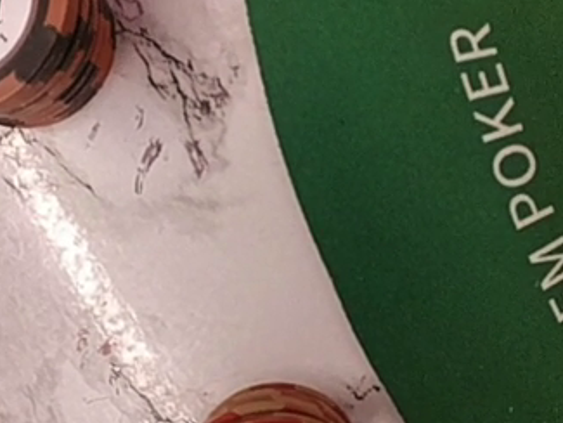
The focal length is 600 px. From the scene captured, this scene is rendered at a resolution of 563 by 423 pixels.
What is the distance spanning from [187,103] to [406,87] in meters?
0.05

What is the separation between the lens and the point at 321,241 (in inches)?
5.10

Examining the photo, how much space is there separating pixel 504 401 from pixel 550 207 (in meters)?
0.05

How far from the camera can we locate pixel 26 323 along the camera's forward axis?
0.14m

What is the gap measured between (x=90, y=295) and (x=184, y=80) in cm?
5.4

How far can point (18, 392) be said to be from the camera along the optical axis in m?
0.14

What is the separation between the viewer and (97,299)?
13.4 cm

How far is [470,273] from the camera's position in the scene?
12.9 centimetres

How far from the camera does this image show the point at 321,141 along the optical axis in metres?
0.13

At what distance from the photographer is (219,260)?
5.21 inches

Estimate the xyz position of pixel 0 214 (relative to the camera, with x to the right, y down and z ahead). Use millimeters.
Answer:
(-68, 0, 134)

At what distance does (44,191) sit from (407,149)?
8.4cm

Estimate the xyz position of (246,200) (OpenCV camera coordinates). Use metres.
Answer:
(-0.008, -0.002, 0.132)

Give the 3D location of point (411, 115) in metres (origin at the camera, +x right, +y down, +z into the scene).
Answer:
(0.028, -0.021, 0.128)

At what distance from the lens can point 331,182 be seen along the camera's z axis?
12.9cm

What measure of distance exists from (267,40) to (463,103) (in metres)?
0.04

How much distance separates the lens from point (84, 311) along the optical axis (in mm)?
134

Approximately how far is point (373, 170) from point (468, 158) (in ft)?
0.07
